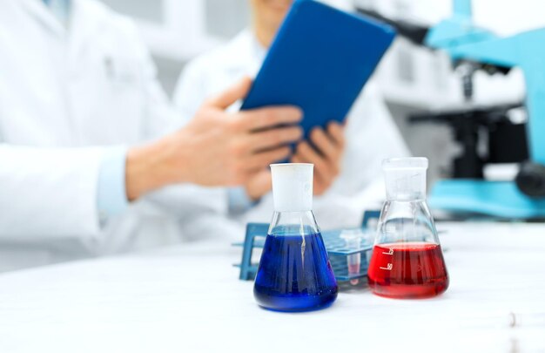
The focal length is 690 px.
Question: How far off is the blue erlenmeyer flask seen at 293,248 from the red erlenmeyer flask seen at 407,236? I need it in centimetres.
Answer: 11.2 centimeters

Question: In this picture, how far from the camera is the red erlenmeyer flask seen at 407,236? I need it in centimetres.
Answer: 57.1 centimeters

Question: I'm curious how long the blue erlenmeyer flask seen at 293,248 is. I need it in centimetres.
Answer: 11.0 centimeters

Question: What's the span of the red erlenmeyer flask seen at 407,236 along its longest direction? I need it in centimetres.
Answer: 11.1 centimeters

